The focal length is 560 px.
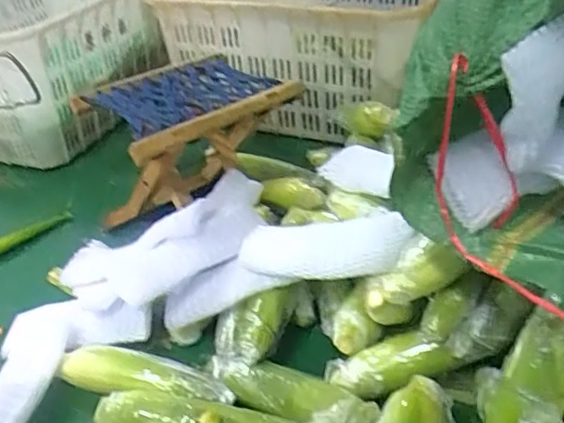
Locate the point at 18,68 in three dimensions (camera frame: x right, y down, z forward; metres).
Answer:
(-0.445, -0.240, 0.952)

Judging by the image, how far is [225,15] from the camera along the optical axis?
102.5cm

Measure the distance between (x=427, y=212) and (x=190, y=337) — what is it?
39.7cm

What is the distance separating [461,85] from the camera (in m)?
0.395

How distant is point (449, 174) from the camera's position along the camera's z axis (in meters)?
0.456

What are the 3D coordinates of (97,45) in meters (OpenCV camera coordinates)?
(-0.356, -0.321, 1.091)

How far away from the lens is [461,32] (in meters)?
0.397

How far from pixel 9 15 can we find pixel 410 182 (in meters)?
1.180

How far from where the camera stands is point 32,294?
2.761ft

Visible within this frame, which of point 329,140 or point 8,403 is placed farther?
point 329,140

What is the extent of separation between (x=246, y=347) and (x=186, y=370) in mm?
76

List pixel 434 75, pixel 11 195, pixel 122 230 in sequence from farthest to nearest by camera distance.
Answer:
1. pixel 11 195
2. pixel 122 230
3. pixel 434 75

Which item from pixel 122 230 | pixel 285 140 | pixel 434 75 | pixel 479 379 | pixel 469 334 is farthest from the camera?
pixel 285 140

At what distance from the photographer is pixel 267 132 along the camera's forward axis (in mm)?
1177

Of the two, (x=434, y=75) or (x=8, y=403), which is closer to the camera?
(x=434, y=75)

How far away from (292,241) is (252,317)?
10.1cm

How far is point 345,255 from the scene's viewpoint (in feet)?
2.043

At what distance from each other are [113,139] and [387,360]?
0.810m

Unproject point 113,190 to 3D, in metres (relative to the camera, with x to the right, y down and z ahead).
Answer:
(-0.335, -0.041, 1.127)

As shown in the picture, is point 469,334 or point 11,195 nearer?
point 469,334

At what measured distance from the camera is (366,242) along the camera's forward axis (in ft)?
2.005

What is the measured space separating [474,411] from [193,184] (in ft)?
1.994

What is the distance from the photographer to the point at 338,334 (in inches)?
25.57
